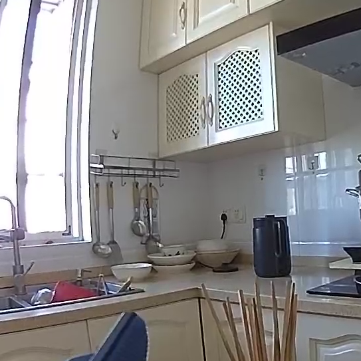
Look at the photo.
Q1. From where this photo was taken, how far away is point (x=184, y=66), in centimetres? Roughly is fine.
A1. 193

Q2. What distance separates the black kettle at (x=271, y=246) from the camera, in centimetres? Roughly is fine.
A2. 148

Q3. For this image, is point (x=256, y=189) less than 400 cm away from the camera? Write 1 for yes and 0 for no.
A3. 1

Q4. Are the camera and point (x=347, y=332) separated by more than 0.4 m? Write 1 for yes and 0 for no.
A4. 1

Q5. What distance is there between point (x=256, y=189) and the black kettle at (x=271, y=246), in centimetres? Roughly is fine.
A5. 54

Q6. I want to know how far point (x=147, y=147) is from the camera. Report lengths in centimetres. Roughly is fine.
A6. 202

